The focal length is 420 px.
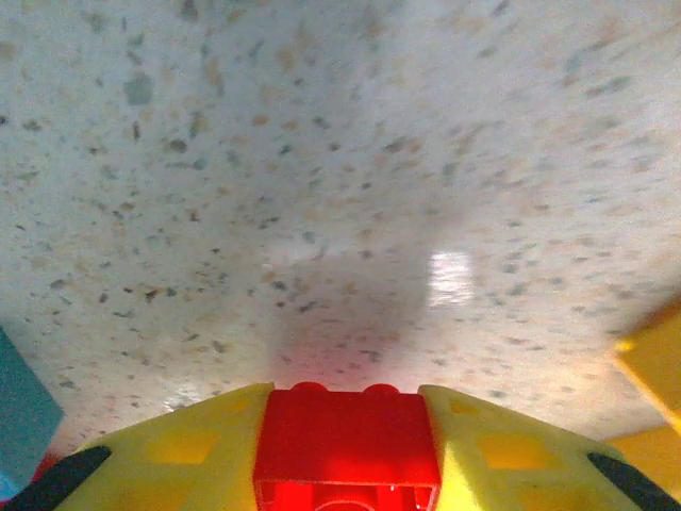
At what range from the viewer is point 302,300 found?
89mm

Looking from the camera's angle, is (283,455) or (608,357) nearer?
(283,455)

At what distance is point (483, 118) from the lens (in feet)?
0.241

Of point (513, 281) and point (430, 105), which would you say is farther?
point (513, 281)

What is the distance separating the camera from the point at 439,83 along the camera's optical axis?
0.069 meters

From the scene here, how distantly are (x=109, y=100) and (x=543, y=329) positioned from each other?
10.4 cm

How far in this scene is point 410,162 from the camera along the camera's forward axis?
7.6 cm

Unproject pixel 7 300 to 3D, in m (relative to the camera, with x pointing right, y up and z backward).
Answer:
(-0.065, -0.009, -0.080)

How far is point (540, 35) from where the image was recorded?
67mm

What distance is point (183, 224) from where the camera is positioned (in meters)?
0.076

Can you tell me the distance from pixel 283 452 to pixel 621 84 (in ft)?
0.290

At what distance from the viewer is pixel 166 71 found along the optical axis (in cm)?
6.3

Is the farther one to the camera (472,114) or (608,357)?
(608,357)

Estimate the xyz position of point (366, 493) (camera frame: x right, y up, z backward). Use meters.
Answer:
(0.005, -0.047, -0.080)

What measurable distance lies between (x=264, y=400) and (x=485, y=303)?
5.4cm

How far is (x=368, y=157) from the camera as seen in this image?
74 mm

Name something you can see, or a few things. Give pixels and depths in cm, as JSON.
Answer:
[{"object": "red plastic brick", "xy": [346, 447], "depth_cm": 7.3}]

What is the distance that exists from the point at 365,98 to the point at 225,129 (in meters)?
0.024
